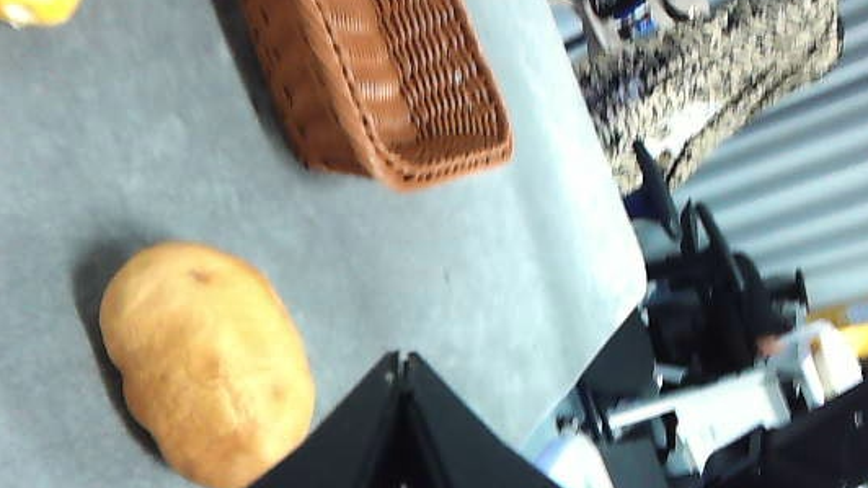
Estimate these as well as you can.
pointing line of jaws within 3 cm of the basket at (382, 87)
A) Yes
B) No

A

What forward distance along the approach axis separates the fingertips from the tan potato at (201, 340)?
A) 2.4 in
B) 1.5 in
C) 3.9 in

C

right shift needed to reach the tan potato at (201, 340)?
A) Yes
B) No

B

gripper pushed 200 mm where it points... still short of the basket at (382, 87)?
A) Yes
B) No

A

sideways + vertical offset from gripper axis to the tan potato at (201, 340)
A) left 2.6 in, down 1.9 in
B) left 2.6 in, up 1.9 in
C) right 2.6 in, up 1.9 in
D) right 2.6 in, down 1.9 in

A

